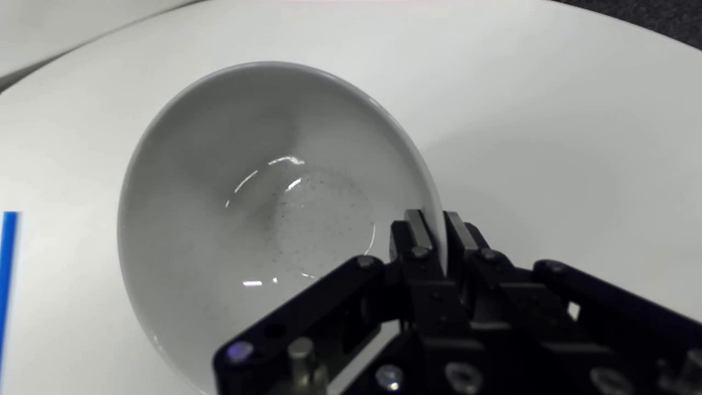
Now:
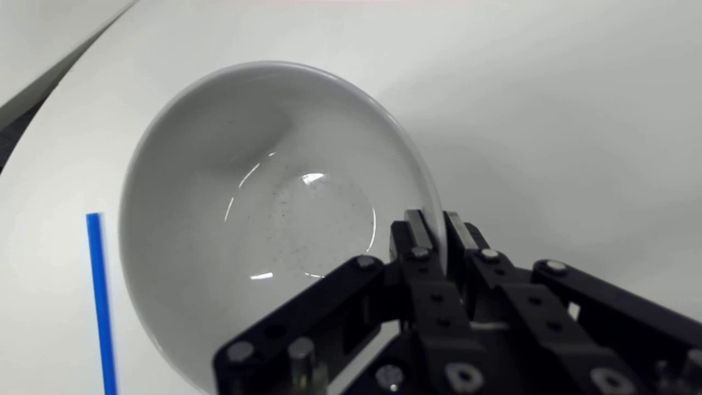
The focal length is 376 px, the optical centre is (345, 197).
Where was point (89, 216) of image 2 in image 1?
[6, 214]
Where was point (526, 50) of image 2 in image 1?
hidden
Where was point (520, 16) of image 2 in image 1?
[381, 97]
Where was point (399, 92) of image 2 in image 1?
hidden
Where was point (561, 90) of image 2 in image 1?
hidden
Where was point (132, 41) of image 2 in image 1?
[84, 69]
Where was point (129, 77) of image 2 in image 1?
[75, 97]
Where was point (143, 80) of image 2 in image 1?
[88, 102]
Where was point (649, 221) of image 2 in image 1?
hidden
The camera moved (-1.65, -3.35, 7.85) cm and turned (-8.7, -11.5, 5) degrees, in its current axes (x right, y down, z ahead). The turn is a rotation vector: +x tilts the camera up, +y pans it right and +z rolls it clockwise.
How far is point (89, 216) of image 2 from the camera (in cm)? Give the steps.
In image 1: (6, 214)
Lens distortion: small
With the camera's turn undone = (6, 214) rotated by (8.7, 11.5, -5) degrees = (123, 181)
Disparity in y = 181 - 216 = -35 px
Pixels from centre = 181 - 197 = -16 px
Depth = (focal length · move down - pixels from centre · move ahead) / disparity = (376 · (-3.35) - (-16) · 7.85) / (-35) = (-1259.6 - (-125.6)) / (-35) = -1134 / (-35) = 32.4 cm
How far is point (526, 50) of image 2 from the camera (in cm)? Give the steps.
In image 1: hidden, so can't triangulate
Estimated depth ≈ 21.3 cm
